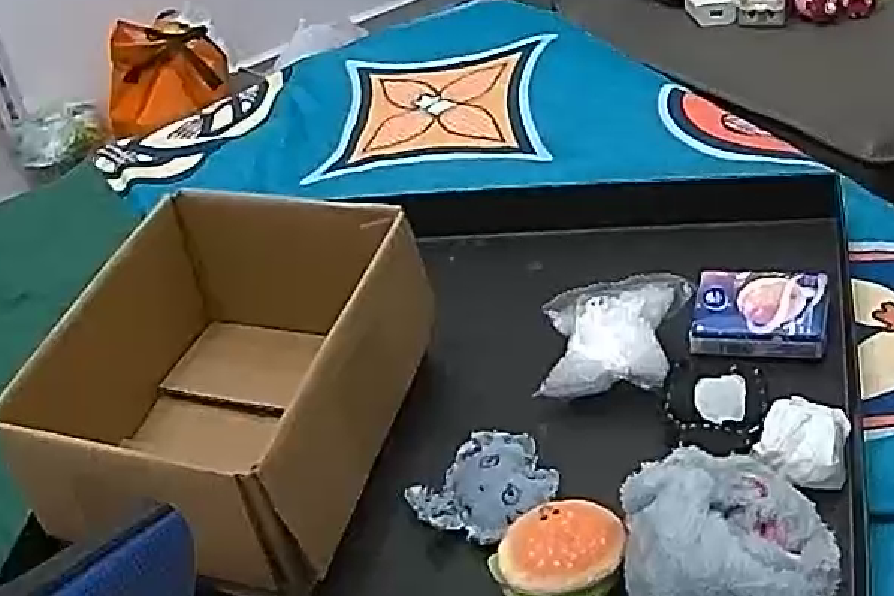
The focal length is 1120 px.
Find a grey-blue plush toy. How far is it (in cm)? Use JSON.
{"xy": [736, 557], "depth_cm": 40.3}
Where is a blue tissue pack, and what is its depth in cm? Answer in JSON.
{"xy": [752, 315], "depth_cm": 56.2}
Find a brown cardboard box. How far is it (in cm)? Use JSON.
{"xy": [229, 377], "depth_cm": 59.8}
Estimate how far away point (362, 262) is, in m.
0.58
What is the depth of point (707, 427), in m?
0.52
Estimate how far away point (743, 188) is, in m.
0.65
